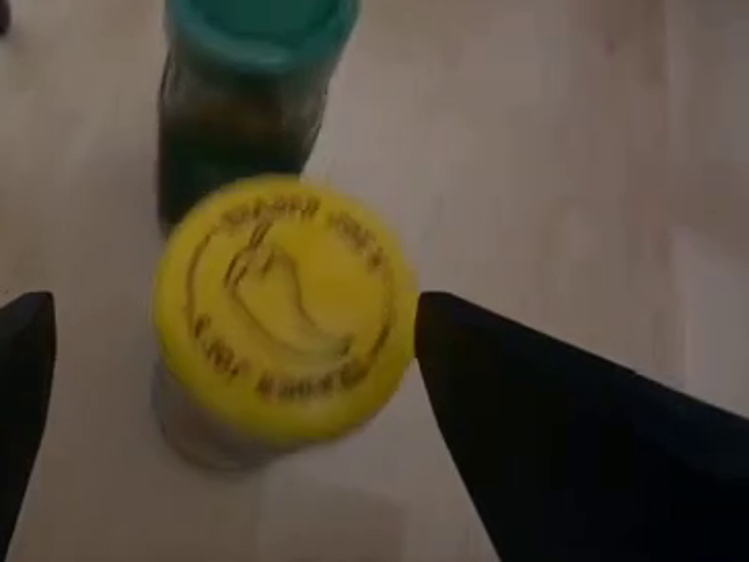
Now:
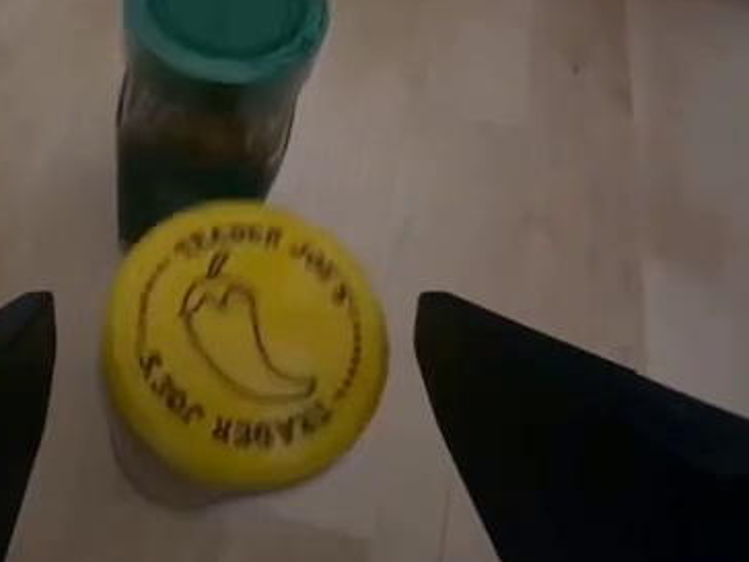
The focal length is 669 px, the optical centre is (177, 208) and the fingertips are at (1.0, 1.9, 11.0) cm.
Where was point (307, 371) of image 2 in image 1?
[344, 331]
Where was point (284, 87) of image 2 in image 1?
[318, 69]
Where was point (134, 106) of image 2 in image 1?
[176, 89]
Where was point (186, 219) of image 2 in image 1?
[228, 194]
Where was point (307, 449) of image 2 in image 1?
[346, 403]
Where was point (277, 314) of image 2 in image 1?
[316, 279]
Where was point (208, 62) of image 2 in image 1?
[246, 47]
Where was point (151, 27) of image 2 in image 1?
[191, 15]
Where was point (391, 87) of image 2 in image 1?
[425, 67]
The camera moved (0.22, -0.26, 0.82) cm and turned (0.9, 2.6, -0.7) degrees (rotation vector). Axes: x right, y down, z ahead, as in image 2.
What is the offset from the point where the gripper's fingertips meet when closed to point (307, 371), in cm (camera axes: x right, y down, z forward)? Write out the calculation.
In image 1: (344, 331)
Lens distortion: small
Without the rotation = (344, 331) rotated by (-0.9, -2.6, 0.7) degrees = (311, 342)
Shift in y = 342 - 371 = -29 px
Pixels from centre = 342 - 208 = 134 px
Depth = (focal length * move down - pixels from centre * move ahead) / shift = (669 * (-0.26) - 134 * 0.82) / (-29) = (-173.94 - 109.88) / (-29) = -283.82 / (-29) = 9.8 cm
Right of the camera = (x - centre x) * depth / focal length = (307 - 177) * 9.8 / 669 = 1.9 cm
Down from the camera = (y - centre y) * depth / focal length = (371 - 208) * 9.8 / 669 = 2.4 cm
Offset = (right, down, depth) - fingertips = (1.9, 2.4, 9.8) - (1.0, 1.9, 11.0) = (0.9, 0.5, -1.2) cm
Would closing now pinch that exact spot? yes
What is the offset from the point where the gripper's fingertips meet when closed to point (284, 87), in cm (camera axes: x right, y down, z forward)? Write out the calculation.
In image 1: (318, 69)
Lens distortion: small
Without the rotation = (318, 69) rotated by (-0.9, -2.6, 0.7) degrees = (288, 83)
Shift in x = 288 - 284 = 4 px, too small to triangulate
Estimated depth ~ 13.3 cm
Right of the camera = (x - centre x) * depth / focal length = (284 - 177) * 13.3 / 669 = 2.1 cm
Down from the camera = (y - centre y) * depth / focal length = (87 - 208) * 13.3 / 669 = -2.4 cm
Offset = (right, down, depth) - fingertips = (2.1, -2.4, 13.3) - (1.0, 1.9, 11.0) = (1.1, -4.3, 2.3) cm
Would closing now pinch that exact spot? no
